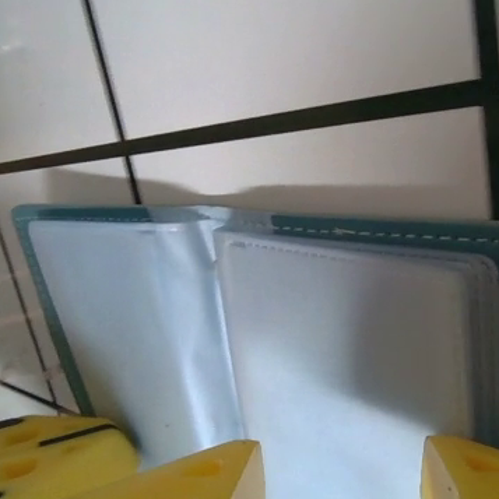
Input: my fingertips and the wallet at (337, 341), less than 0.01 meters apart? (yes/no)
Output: no
